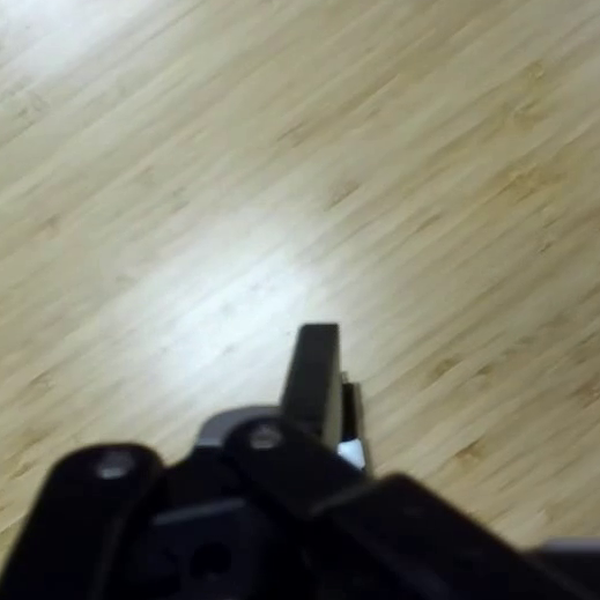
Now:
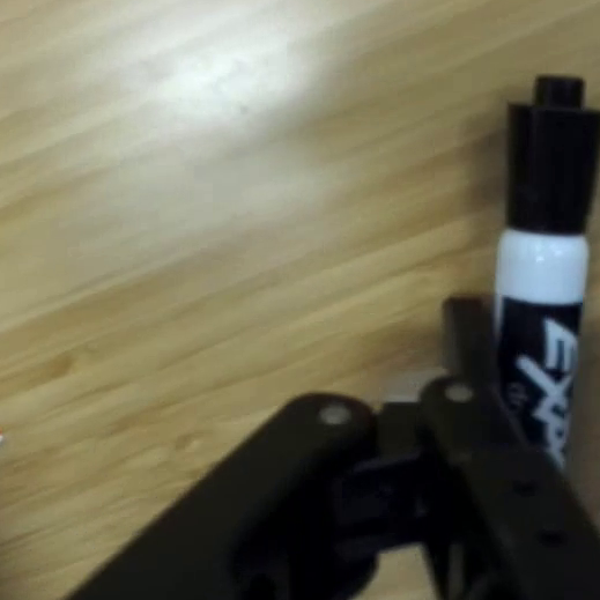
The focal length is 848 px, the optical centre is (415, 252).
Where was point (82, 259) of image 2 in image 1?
hidden
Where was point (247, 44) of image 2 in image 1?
[222, 376]
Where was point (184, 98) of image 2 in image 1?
[200, 405]
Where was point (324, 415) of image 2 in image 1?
on the gripper
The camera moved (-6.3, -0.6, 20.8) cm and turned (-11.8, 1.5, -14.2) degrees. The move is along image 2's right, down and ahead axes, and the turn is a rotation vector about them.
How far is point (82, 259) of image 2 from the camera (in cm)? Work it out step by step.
In image 1: hidden, so can't triangulate
Estimated depth ≈ 16.6 cm
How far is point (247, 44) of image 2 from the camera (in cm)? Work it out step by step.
In image 1: (222, 376)
Lens distortion: small
Corrected for the turn = (222, 376) rotated by (11.8, -1.5, 14.2) degrees = (196, 148)
Disparity in y = 148 - 44 = 104 px
Pixels from centre = 148 - 252 = -104 px
Depth = (focal length · move down - pixels from centre · move ahead) / disparity = (848 · (-0.6) - (-104) · 20.8) / 104 = (-508.8 - (-2163.2)) / 104 = 1654.4 / 104 = 15.9 cm
